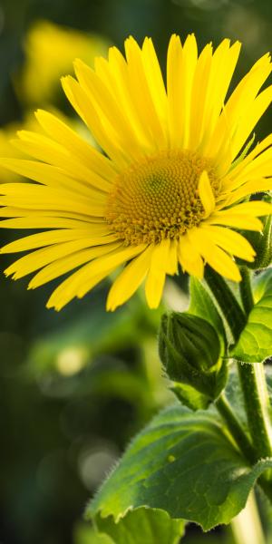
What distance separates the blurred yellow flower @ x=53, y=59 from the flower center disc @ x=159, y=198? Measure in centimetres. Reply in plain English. The blurred yellow flower @ x=53, y=59 and the flower center disc @ x=159, y=198 are 25.4 centimeters apart.
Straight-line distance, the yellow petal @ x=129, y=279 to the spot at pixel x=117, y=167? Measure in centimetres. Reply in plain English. distance from the yellow petal @ x=129, y=279 to the spot at pixel x=117, y=167 is roughly 5.5 centimeters
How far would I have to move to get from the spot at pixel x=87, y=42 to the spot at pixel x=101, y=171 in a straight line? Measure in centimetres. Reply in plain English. Straight-line distance, the spot at pixel x=87, y=42 to the spot at pixel x=101, y=171: 21.4 centimeters.
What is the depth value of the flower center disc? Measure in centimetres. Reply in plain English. The flower center disc lies at roughly 28.1 centimeters from the camera.
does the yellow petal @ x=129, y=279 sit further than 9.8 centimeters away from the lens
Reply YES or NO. YES
